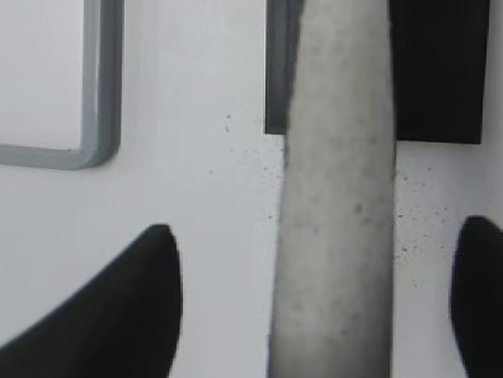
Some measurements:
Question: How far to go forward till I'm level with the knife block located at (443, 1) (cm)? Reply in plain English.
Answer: Only counting the approach direction, the knife block located at (443, 1) is forward of the fingertip plane by 11.3 cm.

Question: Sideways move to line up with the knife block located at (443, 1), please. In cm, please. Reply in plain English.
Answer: To line the gripper up with the knife block located at (443, 1), it needs to move 4.5 cm to the right.

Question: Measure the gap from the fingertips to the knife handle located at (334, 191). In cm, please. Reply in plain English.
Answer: The separation between the fingertips and the knife handle located at (334, 191) measures 3.9 cm.

